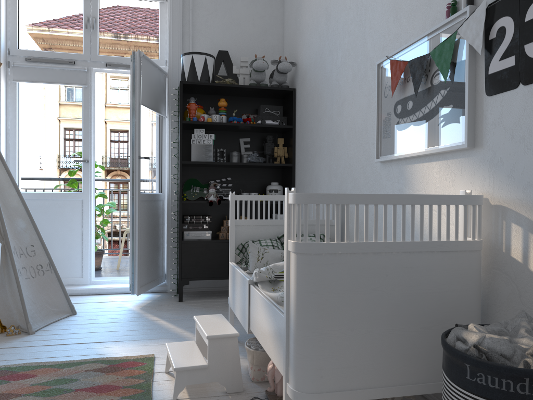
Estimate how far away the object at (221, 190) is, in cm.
383.5
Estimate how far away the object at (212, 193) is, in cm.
355.6
